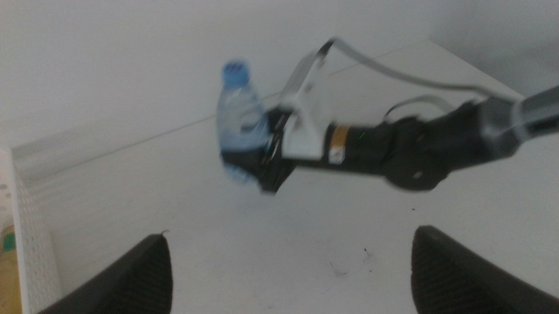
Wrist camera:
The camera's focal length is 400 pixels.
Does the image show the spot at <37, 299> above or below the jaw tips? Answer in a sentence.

In the image, the spot at <37, 299> is below the jaw tips.

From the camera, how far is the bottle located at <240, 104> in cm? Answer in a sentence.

Looking through the camera, the bottle located at <240, 104> is about 46.3 centimeters away.

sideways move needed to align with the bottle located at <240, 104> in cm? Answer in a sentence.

The side-to-side move that centers the gripper on the bottle located at <240, 104> is 4.9 centimeters left.

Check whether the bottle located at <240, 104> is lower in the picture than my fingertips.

No.

